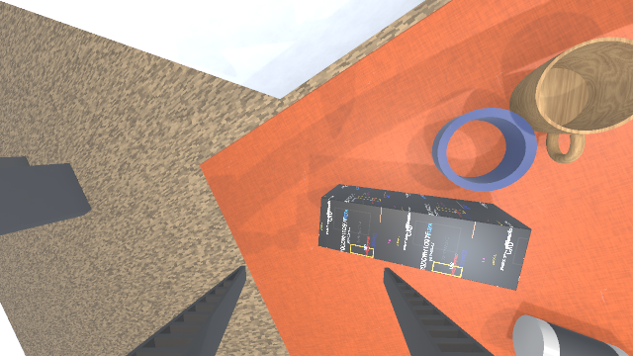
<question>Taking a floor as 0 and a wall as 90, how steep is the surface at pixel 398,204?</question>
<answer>89°.</answer>
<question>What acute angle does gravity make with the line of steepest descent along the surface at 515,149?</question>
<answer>0°.</answer>
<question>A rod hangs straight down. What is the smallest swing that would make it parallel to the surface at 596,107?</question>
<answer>6°.</answer>
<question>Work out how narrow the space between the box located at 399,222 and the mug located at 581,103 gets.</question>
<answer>3 inches.</answer>
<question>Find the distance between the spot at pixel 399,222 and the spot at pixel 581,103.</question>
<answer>10 inches.</answer>
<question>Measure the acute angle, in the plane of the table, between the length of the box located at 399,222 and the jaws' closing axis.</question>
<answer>3°.</answer>
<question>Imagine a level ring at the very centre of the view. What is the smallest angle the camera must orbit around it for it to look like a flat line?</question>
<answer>68°.</answer>
